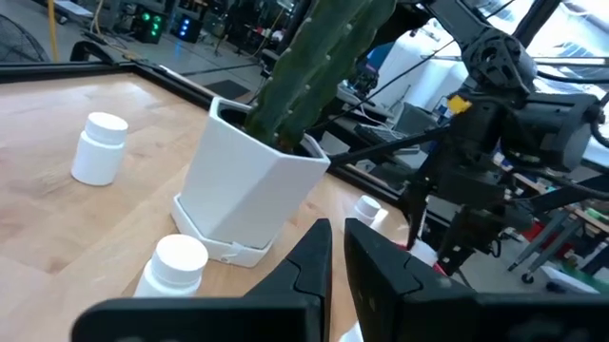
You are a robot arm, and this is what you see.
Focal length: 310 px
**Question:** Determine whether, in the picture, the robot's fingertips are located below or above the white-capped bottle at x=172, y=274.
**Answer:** above

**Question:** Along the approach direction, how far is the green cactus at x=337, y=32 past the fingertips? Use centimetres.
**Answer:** 20.1 centimetres

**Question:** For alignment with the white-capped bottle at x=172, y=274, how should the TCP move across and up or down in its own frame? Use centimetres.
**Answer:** 9.9 centimetres left and 7.6 centimetres down

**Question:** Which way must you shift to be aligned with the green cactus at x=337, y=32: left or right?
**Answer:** right

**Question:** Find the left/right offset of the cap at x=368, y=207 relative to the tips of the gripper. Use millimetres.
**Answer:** 89 millimetres right

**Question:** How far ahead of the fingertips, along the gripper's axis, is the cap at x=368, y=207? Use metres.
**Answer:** 0.357 metres

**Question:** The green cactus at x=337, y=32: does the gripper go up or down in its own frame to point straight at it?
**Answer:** up

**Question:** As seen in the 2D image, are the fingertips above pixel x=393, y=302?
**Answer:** yes

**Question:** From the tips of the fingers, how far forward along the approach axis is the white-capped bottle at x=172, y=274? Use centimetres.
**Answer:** 7.1 centimetres

